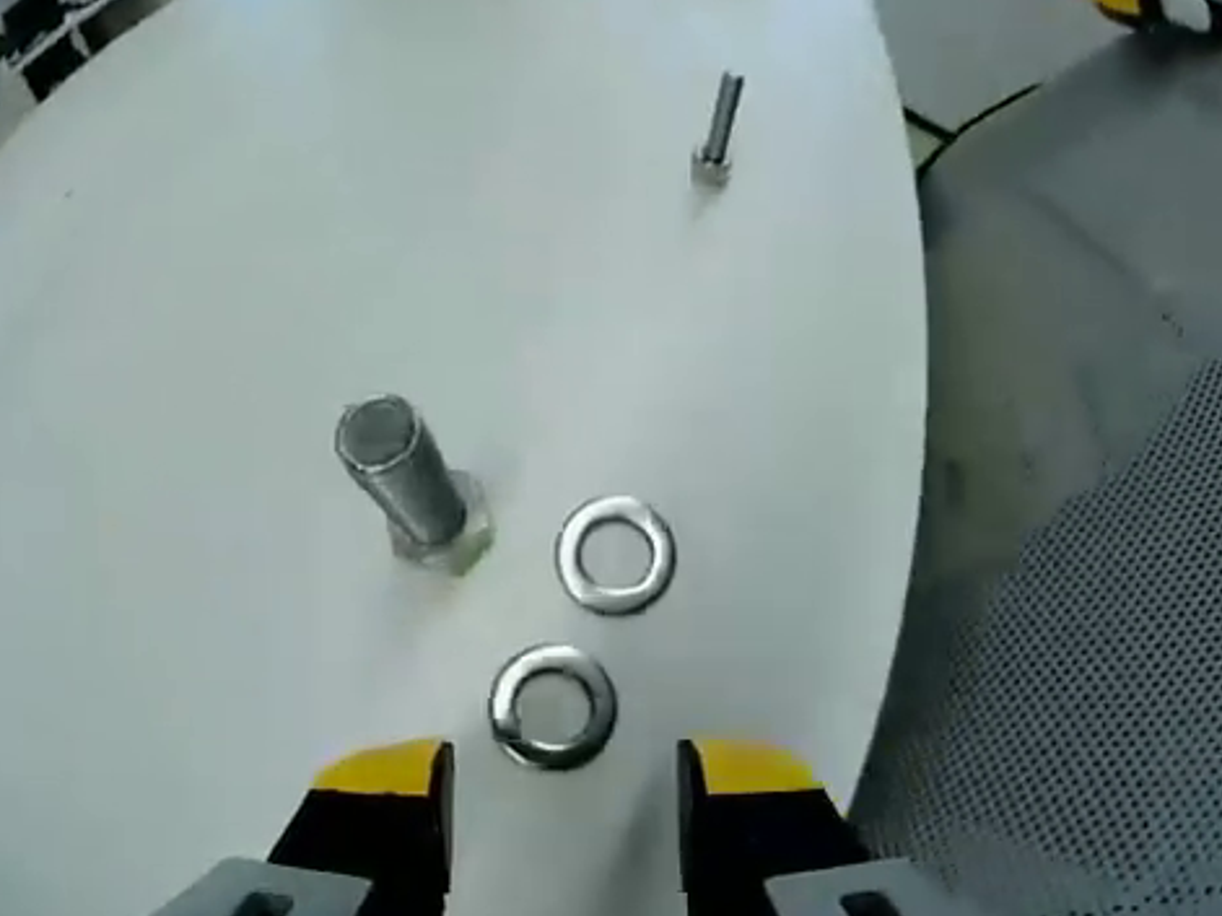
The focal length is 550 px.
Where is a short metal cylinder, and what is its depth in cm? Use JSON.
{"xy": [385, 445], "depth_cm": 10.6}
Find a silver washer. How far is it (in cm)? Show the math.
Position in the image: (535, 660)
Edges: (491, 707), (616, 707)
Span in pixels = 616 − 491 = 125 px
Physical span ≈ 3.7 cm
Distance = focal length × physical span / span in pixels = 550 × 3.7 / 125 = 16.3 cm
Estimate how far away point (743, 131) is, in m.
0.248
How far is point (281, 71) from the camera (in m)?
0.289
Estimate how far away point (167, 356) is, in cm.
19.6
